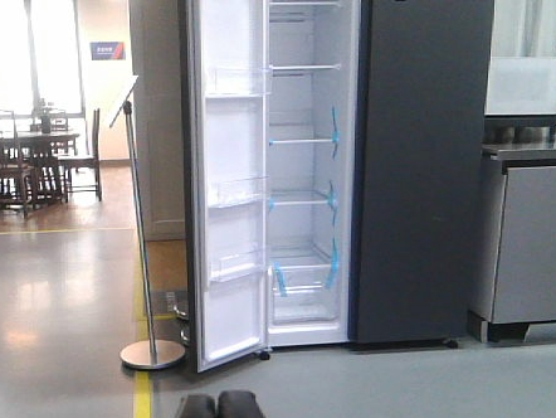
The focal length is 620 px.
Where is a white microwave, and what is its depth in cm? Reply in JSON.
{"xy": [526, 84], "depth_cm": 262.3}
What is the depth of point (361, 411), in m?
2.082
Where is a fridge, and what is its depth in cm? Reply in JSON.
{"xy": [244, 57], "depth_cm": 212.3}
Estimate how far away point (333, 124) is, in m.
2.541
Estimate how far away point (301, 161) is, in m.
2.854
